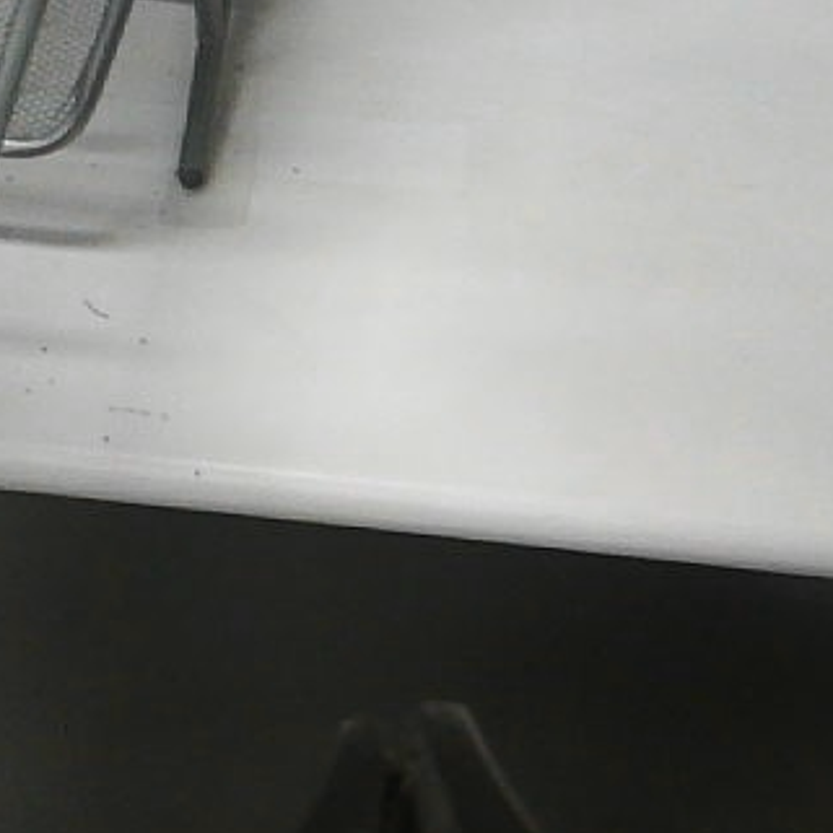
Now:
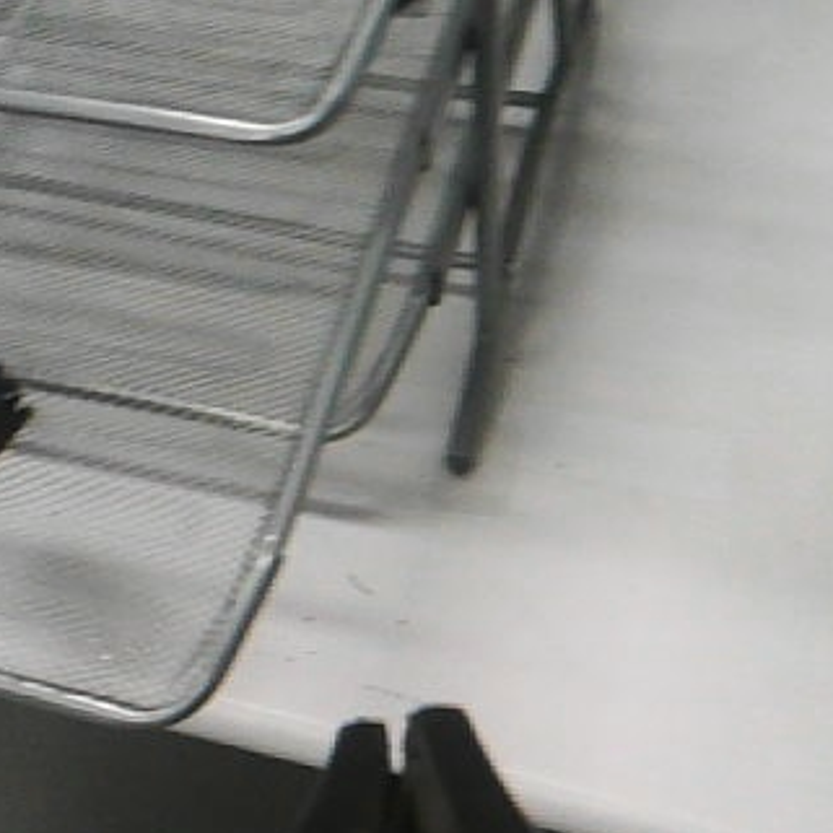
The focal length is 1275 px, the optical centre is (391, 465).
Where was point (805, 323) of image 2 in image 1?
[538, 7]
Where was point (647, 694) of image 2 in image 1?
[397, 384]
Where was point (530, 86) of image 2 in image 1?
out of view
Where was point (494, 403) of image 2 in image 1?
[224, 112]
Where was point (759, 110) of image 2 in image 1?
out of view
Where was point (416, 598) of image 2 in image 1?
[156, 316]
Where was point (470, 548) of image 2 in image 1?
[210, 261]
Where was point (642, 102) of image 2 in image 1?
out of view
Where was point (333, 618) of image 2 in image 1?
[69, 345]
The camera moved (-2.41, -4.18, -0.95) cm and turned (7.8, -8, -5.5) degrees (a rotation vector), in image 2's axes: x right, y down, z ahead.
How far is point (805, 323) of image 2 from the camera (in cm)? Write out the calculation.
Same point in image 1: (538, 7)
Lens distortion: small
With the camera's turn undone = (538, 7) rotated by (-7.8, 8, 5.5) degrees = (748, 209)
Disparity in y = 209 − 323 = -114 px
Pixels from centre = 209 − 465 = -256 px
Depth = (focal length × move down − pixels from centre × move ahead) / disparity = (1275 × (-4.18) − (-256) × (-0.95)) / (-114) = (-5329.5 − 243.2) / (-114) = -5572.7 / (-114) = 48.9 cm
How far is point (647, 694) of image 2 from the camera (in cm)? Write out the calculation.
Same point in image 1: (397, 384)
Lens distortion: small
With the camera's turn undone = (397, 384) rotated by (-7.8, 8, 5.5) degrees = (576, 568)
Disparity in y = 568 − 694 = -126 px
Pixels from centre = 568 − 465 = 103 px
Depth = (focal length × move down − pixels from centre × move ahead) / disparity = (1275 × (-4.18) − 103 × (-0.95)) / (-126) = (-5329.5 − (-97.85)) / (-126) = -5231.65 / (-126) = 41.5 cm
